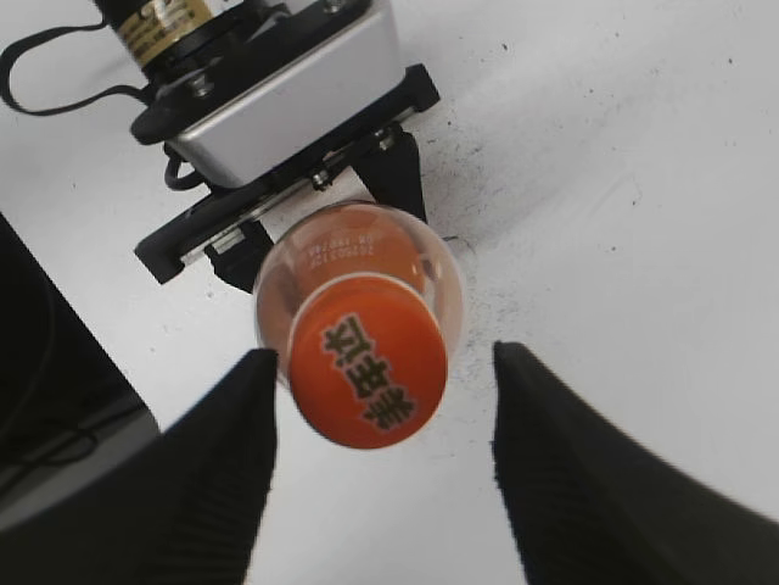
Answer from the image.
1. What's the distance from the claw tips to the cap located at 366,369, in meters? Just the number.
0.019
